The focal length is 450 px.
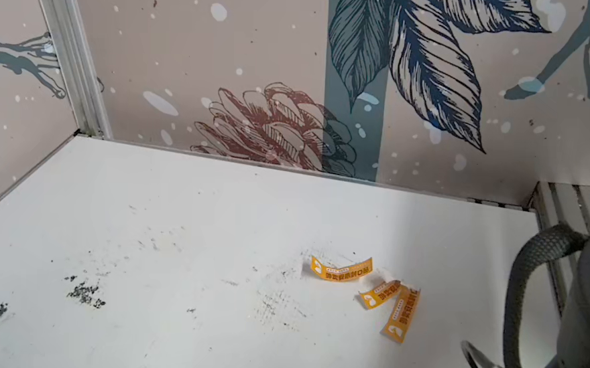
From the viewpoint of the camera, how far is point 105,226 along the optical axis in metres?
0.573

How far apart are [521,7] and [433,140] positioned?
18.6 cm

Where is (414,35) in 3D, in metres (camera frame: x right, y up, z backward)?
(0.144, 0.169, -0.584)

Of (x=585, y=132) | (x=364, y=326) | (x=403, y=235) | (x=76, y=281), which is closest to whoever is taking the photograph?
(x=364, y=326)

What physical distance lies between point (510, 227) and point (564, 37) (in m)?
0.212

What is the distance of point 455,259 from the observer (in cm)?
54.2

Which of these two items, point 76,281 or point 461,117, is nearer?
point 76,281

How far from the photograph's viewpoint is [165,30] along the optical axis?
26.35 inches

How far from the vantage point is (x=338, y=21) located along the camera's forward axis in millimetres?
595

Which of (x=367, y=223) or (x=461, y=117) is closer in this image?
(x=367, y=223)

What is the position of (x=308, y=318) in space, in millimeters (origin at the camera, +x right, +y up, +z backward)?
(13, -132, -469)

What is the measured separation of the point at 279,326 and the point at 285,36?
1.192ft

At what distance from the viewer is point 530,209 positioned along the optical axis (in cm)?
66.9

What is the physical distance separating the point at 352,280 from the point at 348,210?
11.9 centimetres

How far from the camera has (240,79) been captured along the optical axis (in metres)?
0.685

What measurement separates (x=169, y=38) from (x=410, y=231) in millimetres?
433

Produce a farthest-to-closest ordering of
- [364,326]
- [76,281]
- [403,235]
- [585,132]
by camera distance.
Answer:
[585,132] → [403,235] → [76,281] → [364,326]

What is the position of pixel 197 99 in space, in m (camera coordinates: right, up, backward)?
(-0.160, 0.127, -0.727)

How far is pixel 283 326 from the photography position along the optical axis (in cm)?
46.0

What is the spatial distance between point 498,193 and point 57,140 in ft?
2.335

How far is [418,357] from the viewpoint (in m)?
0.437

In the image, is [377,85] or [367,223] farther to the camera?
[377,85]

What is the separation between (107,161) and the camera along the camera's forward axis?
0.691 m
